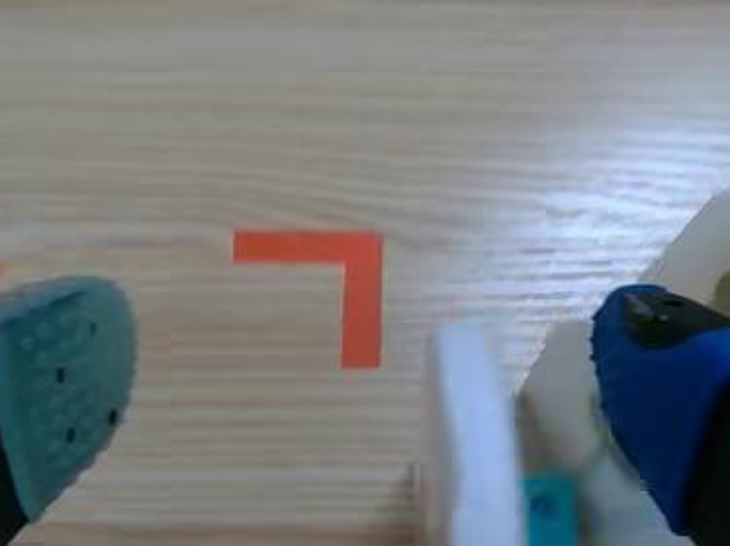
[request] Can you tell how far the small teal insert at <552, 545> is from the camera? (in cm) Number only.
[reply] 18.2
[request] depth of point <556, 226>
(in cm) Number only.
[reply] 23.3
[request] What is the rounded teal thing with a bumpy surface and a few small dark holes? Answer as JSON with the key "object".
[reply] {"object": "gripper finger pad"}
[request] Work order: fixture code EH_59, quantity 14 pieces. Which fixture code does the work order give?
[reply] The work order gives the fixture code EH_59.
[request] please estimate depth for point <157, 124>
(in cm) Number only.
[reply] 25.0
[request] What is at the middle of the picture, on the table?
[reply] It is a flat orange-red corner-shaped marking.
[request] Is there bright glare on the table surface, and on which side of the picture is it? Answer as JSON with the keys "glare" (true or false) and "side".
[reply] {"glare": true, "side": "right"}
[request] camera to point <640, 308> distance pls
(in cm) Number only.
[reply] 10.9
